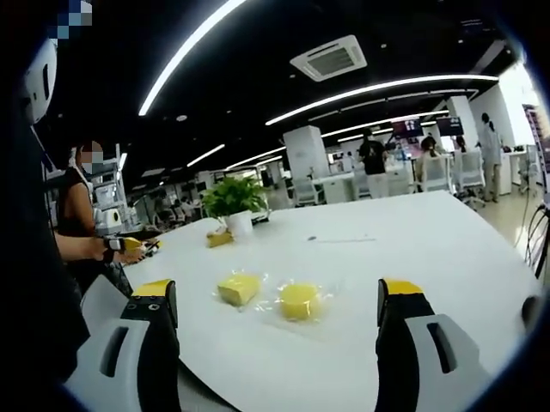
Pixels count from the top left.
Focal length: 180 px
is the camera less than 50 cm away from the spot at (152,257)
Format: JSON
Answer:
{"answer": false}
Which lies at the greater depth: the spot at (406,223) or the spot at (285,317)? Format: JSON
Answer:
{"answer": "spot at (406,223)"}
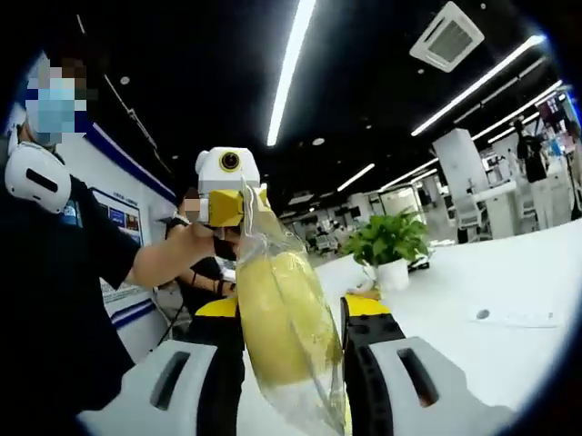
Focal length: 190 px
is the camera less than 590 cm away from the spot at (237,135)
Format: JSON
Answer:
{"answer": true}
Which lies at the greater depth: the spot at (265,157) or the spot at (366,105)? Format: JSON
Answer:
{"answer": "spot at (265,157)"}
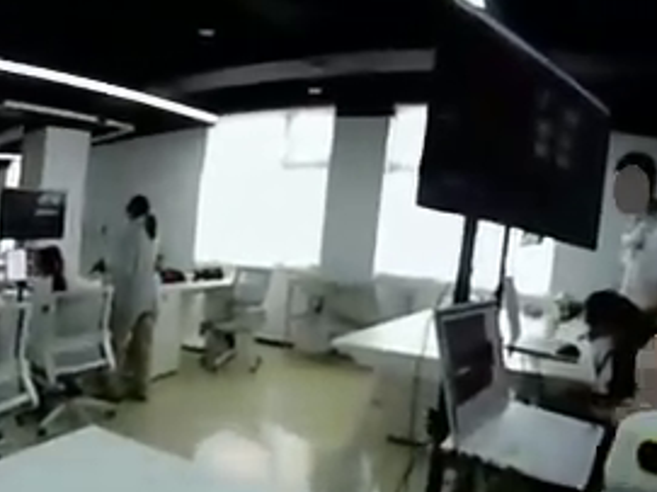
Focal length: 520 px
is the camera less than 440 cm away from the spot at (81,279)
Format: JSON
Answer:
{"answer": true}
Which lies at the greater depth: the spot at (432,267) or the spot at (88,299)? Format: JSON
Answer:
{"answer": "spot at (432,267)"}
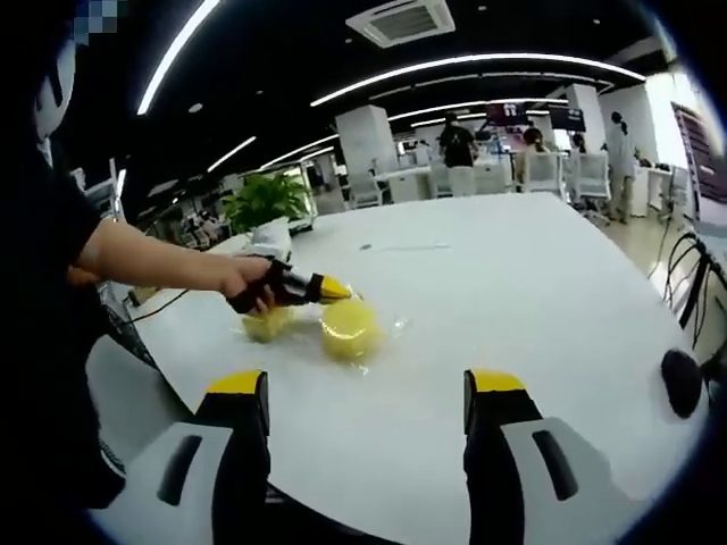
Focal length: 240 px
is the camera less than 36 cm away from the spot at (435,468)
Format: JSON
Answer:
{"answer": true}
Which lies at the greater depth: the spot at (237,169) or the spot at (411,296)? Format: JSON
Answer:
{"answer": "spot at (237,169)"}
